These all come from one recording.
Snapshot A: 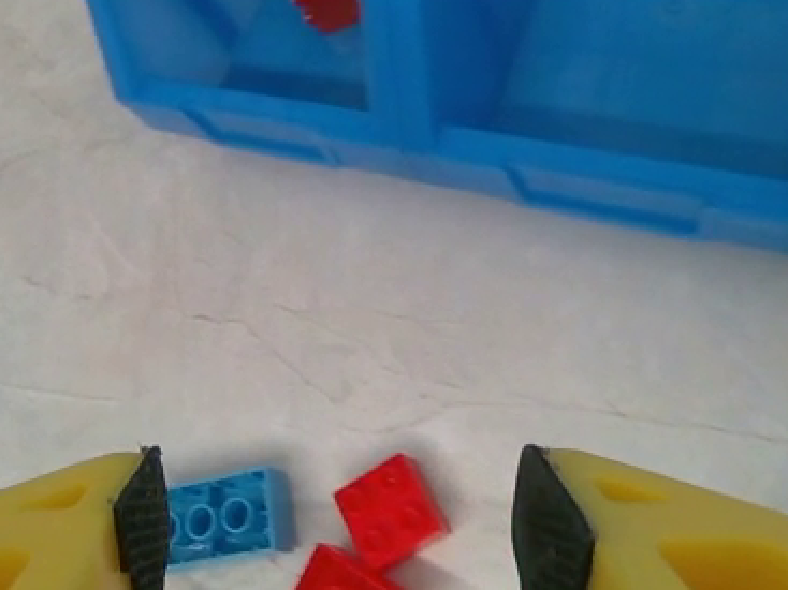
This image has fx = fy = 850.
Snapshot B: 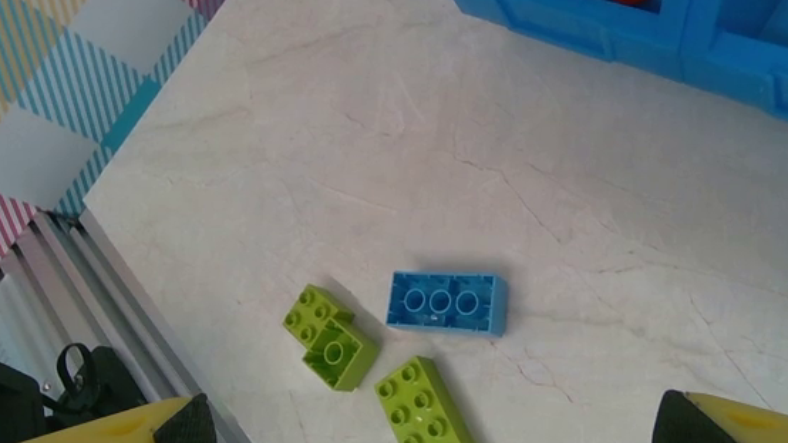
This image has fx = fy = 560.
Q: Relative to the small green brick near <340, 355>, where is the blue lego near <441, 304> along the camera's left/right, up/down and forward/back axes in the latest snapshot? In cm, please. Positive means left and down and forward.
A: -6, -3, -2
